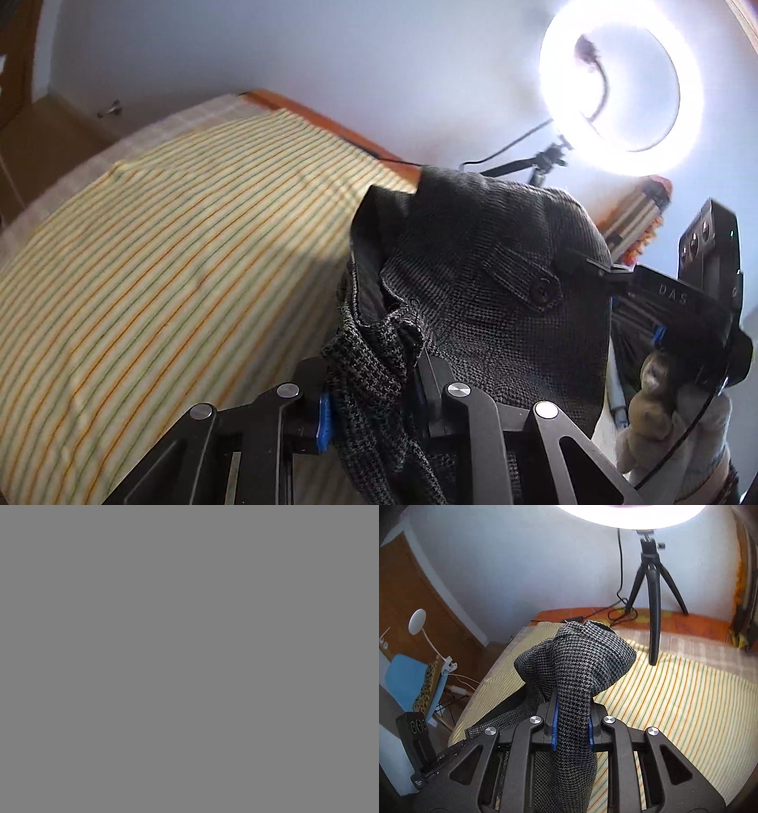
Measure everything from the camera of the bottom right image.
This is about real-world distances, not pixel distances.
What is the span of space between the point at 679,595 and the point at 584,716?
13.48 inches

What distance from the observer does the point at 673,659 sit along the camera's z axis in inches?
9.24

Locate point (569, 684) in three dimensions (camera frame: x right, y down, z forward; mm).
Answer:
(2, 16, 93)

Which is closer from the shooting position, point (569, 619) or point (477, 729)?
point (477, 729)

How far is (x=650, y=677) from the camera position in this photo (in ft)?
0.785

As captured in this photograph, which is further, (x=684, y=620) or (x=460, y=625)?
(x=460, y=625)

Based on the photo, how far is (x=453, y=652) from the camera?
1322 mm

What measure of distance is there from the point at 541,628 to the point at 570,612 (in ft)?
0.399

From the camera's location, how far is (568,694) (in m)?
0.091

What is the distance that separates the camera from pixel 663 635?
0.282 metres

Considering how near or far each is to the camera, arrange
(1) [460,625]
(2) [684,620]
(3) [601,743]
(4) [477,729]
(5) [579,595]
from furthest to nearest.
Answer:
(1) [460,625]
(5) [579,595]
(2) [684,620]
(4) [477,729]
(3) [601,743]

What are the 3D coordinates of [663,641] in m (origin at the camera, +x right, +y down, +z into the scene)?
(0.209, -0.038, 0.271)

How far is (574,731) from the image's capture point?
0.083m

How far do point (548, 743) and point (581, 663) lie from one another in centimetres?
5.3

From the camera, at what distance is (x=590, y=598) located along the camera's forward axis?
453mm

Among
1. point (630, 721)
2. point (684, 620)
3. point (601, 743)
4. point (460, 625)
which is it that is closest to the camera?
point (601, 743)

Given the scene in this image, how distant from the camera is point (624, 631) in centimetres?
34.1

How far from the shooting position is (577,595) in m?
0.467

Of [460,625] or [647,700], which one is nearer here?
[647,700]

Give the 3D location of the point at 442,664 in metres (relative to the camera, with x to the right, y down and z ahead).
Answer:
(-0.724, 0.028, 0.632)

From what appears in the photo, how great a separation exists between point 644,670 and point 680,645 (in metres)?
0.107

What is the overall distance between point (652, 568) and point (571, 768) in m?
0.293
